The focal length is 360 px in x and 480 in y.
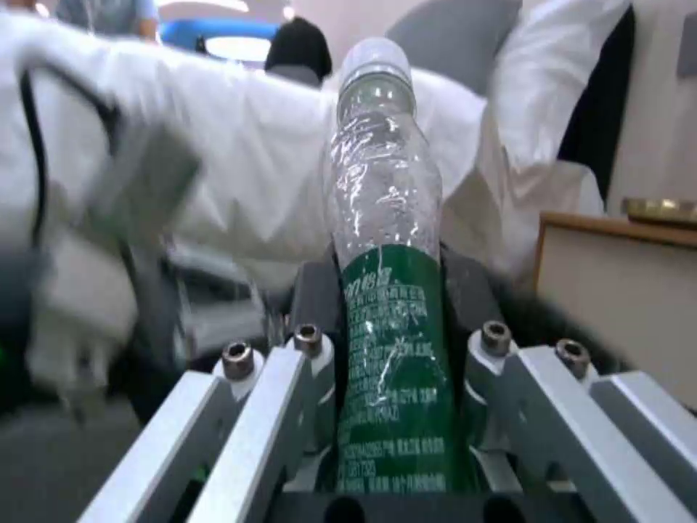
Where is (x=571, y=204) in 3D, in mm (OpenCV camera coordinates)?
(489, -100, 774)

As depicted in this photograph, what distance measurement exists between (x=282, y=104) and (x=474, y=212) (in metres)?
0.32

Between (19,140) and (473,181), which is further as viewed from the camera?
(473,181)

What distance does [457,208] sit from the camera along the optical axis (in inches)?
21.06

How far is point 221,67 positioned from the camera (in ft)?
1.51

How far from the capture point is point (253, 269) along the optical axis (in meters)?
0.50

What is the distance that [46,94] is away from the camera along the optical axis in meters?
0.37

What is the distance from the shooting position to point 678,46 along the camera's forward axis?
2.417 ft

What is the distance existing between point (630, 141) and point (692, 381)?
549mm

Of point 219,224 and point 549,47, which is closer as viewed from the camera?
point 219,224

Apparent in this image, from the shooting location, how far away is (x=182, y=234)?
1.461ft

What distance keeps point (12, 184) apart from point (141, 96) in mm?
142

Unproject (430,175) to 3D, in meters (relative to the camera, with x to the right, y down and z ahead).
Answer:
(0.029, -0.024, 0.127)

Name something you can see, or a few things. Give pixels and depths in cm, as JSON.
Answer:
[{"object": "bottle", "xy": [380, 188], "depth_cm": 11.7}]

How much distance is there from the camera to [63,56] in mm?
380

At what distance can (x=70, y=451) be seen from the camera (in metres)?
0.45

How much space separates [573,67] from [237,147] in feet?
2.40

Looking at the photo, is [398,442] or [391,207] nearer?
[398,442]
